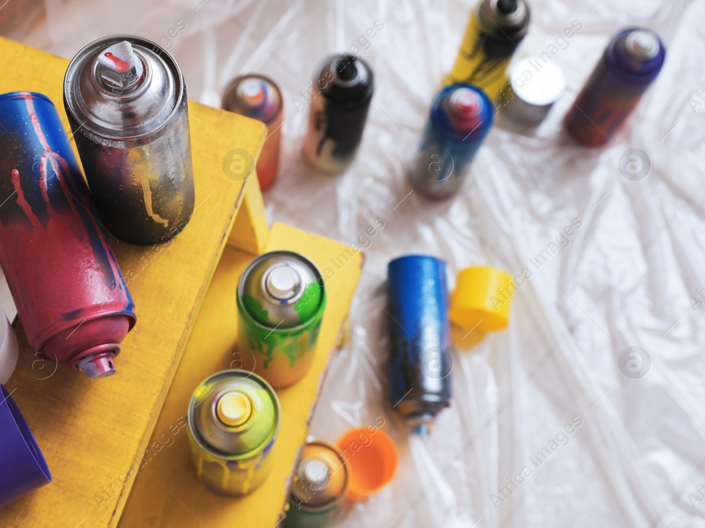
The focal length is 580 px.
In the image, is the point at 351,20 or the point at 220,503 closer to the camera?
the point at 220,503

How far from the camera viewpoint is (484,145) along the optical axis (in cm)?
107

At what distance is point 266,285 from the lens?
546 millimetres

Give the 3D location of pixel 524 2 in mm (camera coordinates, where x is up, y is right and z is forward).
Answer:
(417, 273, 925)

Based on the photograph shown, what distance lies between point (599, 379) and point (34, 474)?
2.66ft

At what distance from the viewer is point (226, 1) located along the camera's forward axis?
107cm

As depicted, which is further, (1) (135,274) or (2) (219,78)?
(2) (219,78)

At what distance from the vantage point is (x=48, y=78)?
56cm

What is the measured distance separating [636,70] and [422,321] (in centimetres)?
52

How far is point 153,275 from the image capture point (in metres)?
0.52

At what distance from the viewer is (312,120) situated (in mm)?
917

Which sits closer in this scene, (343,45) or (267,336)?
(267,336)

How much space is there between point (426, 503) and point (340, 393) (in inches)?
8.0

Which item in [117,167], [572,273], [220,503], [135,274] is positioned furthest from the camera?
[572,273]

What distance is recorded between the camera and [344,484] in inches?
29.3

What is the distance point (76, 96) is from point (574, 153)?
91 centimetres

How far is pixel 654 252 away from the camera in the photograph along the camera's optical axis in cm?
100

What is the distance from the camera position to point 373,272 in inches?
38.1

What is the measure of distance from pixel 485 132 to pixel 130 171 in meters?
0.60

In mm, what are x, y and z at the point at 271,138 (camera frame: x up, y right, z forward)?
(193, -124, 885)

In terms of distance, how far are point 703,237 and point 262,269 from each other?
2.73 feet

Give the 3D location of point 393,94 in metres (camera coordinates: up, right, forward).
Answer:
(0.32, 0.08, 1.08)

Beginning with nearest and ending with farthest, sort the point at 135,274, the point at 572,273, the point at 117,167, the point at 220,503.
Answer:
the point at 117,167 → the point at 135,274 → the point at 220,503 → the point at 572,273
